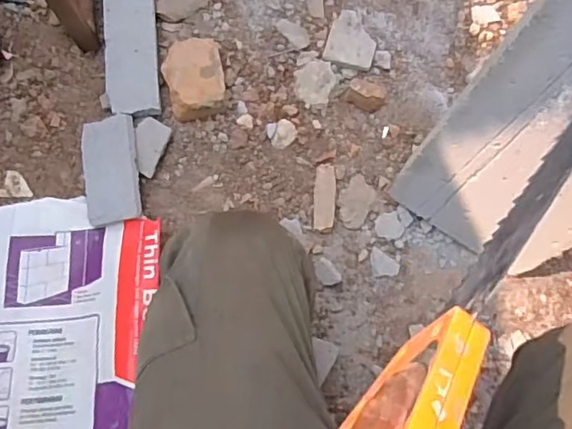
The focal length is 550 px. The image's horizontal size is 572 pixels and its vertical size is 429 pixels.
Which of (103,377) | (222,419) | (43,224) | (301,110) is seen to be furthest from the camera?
(301,110)

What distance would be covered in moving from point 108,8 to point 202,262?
480 millimetres

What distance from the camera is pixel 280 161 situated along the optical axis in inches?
31.31

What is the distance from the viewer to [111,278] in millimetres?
706

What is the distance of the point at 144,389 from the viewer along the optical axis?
475 mm

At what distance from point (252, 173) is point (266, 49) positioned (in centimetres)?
19.7

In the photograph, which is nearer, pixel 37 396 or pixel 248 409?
pixel 248 409

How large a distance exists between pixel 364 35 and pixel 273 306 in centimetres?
50.3

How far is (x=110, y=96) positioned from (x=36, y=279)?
0.266 m

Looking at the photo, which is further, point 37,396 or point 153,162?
point 153,162

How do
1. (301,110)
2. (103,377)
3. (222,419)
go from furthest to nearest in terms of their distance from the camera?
(301,110)
(103,377)
(222,419)

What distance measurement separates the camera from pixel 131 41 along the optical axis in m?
0.758

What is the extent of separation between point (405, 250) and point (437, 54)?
311mm

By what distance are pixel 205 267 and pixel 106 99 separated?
0.384 meters

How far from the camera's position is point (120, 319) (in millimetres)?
680

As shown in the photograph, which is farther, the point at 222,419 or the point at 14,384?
the point at 14,384

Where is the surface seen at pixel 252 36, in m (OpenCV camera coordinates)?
(-0.052, -0.274, 0.823)

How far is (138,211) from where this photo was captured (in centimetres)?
72.3

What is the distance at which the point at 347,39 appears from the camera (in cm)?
82.5

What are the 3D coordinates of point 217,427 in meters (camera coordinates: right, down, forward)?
(-0.053, 0.158, 0.431)

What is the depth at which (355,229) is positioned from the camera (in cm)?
78.6

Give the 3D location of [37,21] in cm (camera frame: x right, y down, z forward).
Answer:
(-37.8, -29.3, 78.5)

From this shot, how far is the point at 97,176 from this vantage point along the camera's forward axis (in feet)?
2.420
